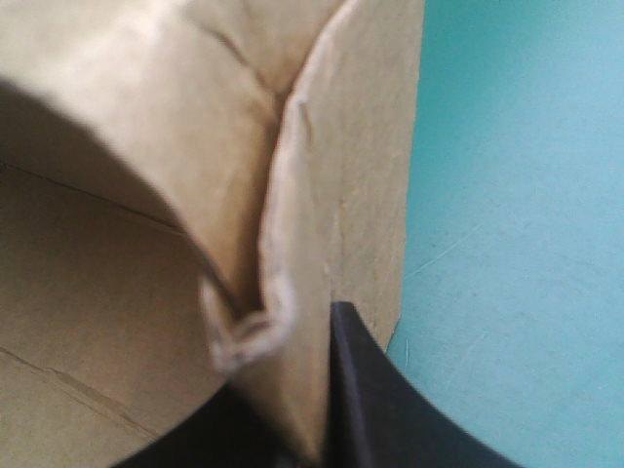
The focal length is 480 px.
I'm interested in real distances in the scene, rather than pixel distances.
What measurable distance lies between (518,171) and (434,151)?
46 millimetres

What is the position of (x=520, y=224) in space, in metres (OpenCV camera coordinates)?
(0.106, 0.007, 0.246)

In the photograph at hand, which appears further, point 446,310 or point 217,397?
point 446,310

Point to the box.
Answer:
(98,293)

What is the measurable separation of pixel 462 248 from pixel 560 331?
0.056m

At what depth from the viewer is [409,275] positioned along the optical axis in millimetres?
242

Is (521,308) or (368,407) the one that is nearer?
(368,407)

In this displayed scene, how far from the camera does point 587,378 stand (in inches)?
8.20

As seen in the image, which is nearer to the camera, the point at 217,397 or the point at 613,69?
the point at 217,397

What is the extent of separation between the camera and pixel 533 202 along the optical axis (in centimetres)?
25.2

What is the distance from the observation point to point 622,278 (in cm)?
22.4

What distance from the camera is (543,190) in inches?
10.00

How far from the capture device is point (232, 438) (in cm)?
6.5

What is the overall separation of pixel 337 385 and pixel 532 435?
0.517 ft

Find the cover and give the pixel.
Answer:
(366, 175)

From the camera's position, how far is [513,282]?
23.3 centimetres

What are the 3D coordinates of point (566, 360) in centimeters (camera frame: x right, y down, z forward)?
(11.2, 6.5, 21.3)

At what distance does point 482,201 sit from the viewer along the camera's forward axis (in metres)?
0.256
